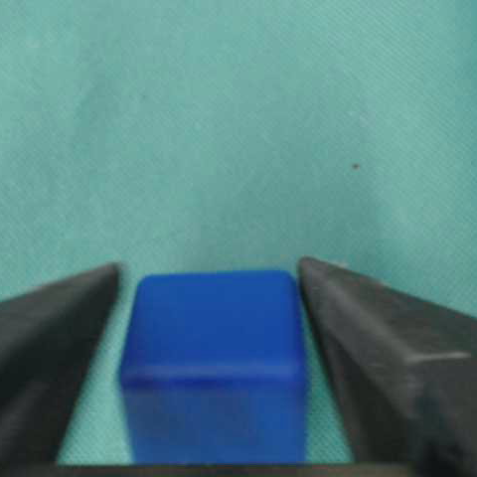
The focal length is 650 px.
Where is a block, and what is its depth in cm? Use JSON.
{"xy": [215, 327], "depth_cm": 13.4}
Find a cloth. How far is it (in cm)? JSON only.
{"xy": [217, 129], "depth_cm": 20.0}
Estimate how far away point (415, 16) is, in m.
0.200
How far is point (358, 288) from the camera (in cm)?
12.4
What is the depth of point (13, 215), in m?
0.198
